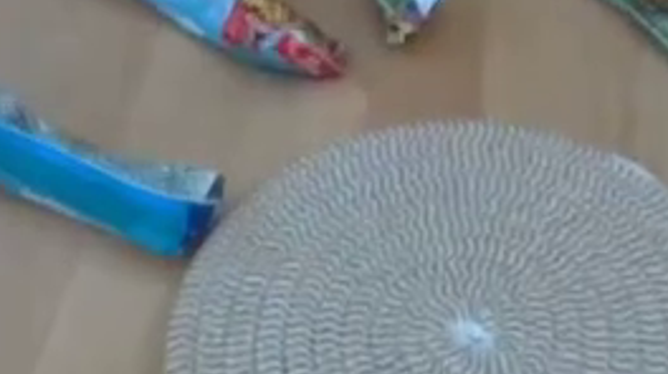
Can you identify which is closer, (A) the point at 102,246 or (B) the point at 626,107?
(A) the point at 102,246

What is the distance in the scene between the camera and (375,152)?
1.037 ft

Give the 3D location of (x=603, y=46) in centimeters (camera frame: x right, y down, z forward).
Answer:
(11.9, -6.1, 35.9)

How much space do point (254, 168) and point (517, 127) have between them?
0.339ft

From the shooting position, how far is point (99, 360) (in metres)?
0.272

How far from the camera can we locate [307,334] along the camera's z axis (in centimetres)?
26.5

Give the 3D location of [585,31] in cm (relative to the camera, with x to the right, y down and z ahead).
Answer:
(11.2, -6.9, 36.6)

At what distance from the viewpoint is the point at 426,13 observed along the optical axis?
35.0 cm

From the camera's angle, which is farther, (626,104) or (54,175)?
(626,104)

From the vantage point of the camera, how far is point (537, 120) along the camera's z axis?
331mm

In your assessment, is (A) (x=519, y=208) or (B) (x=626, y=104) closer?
(A) (x=519, y=208)

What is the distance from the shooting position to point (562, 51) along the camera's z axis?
35.8 centimetres

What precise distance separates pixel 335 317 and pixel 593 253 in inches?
3.64

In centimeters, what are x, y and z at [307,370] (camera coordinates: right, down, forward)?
(-0.8, 5.8, 25.6)

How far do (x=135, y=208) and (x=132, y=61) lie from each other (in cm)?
10.0

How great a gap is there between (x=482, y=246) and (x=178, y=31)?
0.577 ft

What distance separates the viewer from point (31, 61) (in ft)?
1.217

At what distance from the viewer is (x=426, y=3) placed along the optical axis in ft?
1.146

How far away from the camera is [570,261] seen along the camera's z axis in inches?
10.88

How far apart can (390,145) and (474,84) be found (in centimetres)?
5.3

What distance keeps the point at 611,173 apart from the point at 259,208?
0.429 ft
